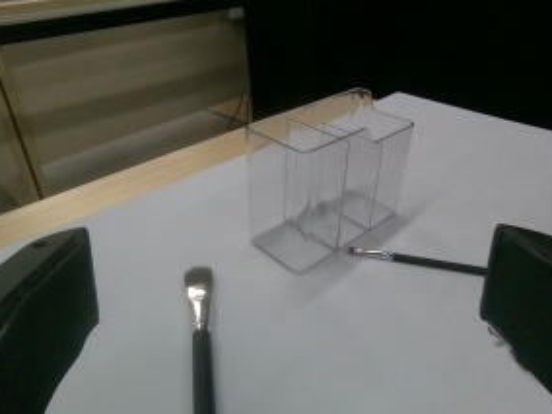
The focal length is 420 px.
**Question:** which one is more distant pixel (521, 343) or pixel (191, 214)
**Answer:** Pixel (191, 214)

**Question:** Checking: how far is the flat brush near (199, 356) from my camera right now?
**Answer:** 24.1 cm

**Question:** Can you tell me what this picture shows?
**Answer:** A clear plastic organizer with compartments stands on a white surface with two dark-handled brushes near it, seen between the dark fingers of a gripper.

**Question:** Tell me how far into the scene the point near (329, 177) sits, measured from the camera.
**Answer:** 28.4 cm

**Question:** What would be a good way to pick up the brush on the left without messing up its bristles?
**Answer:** Grip it by the handle.

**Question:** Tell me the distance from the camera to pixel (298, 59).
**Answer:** 128.9 cm

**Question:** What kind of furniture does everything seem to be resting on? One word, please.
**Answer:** Table

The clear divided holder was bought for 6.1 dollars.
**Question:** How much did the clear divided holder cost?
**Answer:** It cost 6.1 dollars.

